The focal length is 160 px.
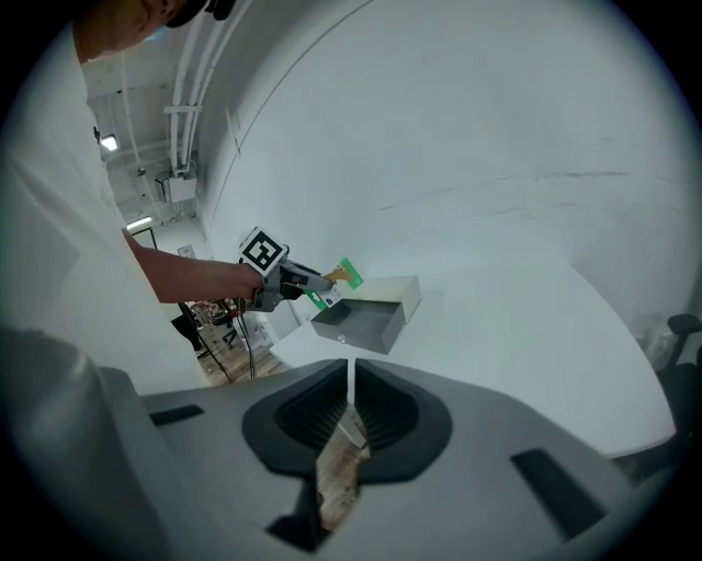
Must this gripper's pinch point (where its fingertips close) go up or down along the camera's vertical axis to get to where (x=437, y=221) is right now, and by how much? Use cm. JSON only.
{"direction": "up", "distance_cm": 26.4}

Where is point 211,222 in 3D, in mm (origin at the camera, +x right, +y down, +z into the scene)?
(-2483, -992, 2327)

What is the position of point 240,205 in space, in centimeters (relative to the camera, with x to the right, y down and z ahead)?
(-109.8, -72.9, 138.1)

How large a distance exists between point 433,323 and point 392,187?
1.721ft

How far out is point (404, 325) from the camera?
37.8 cm

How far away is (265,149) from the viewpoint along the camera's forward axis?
2.907 feet

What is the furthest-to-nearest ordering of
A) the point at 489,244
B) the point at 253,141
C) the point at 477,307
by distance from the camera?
the point at 253,141 → the point at 489,244 → the point at 477,307

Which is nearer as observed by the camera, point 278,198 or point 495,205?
point 495,205

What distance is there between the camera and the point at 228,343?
1803mm

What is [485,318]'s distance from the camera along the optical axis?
0.304 m

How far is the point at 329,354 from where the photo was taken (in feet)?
1.184

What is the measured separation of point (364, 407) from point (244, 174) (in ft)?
5.673

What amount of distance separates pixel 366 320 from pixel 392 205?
46.6 centimetres

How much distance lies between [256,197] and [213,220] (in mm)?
1860

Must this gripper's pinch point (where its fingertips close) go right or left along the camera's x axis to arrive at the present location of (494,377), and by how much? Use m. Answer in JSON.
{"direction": "right", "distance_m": 0.225}

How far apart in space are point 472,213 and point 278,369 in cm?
169.7

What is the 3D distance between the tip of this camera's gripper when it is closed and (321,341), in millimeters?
337

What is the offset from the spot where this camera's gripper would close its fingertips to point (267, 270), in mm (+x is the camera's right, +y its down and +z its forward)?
(-136, -68, 156)

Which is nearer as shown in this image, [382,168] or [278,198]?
[382,168]

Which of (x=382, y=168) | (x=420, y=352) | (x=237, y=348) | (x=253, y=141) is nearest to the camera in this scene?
(x=420, y=352)

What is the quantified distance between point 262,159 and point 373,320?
4.214 feet

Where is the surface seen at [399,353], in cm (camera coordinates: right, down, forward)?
(9.5, 14.8, 30.6)

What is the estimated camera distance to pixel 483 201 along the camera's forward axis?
432 mm

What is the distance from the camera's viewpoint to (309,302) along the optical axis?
1294 millimetres

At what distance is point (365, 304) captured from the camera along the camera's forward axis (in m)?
0.466

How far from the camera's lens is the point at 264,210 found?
3.816 feet

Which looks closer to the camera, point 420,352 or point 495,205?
point 420,352
